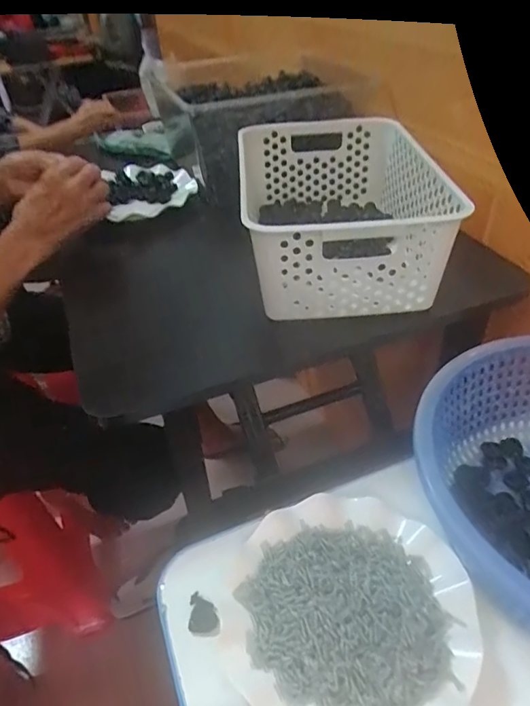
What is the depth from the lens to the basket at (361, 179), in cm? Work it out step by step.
Edge pixels: (240, 210), (474, 210)
True span parallel to the image plane: about 28.0 cm
Apparent span = 474 - 240 = 234 px
Focal length: about 490 px
Depth = focal length * true span / apparent span = 490 * 28.0 / 234 = 58.6 cm
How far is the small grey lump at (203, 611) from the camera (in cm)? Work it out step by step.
Edge pixels: (197, 591), (197, 636)
True span parallel to the image plane: about 3.6 cm
Apparent span = 636 - 591 = 45 px
Depth = focal length * true span / apparent span = 490 * 3.6 / 45 = 39.2 cm
